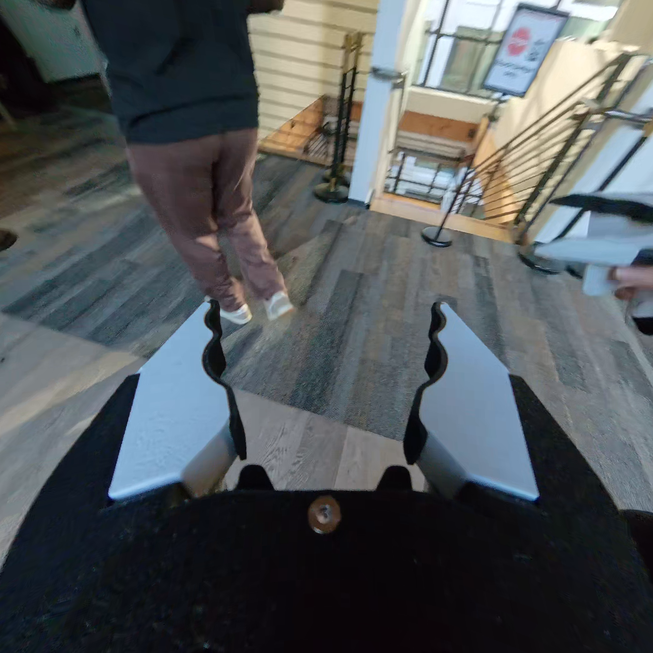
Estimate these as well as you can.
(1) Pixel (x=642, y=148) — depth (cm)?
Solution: The depth at pixel (x=642, y=148) is 162 cm.
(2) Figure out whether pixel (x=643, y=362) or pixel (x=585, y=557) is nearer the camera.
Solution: In this photo, of pixel (x=585, y=557) and pixel (x=643, y=362), the one closer to the camera is pixel (x=585, y=557).
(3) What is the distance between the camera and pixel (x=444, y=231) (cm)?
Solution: Pixel (x=444, y=231) has a depth from the camera of 219 cm.
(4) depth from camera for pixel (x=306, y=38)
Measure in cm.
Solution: The picture puts pixel (x=306, y=38) at a depth of 304 cm.
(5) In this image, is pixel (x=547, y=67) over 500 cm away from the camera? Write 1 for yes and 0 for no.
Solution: 0
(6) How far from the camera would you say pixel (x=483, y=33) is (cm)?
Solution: The estimated depth of pixel (x=483, y=33) from the camera is 428 cm.
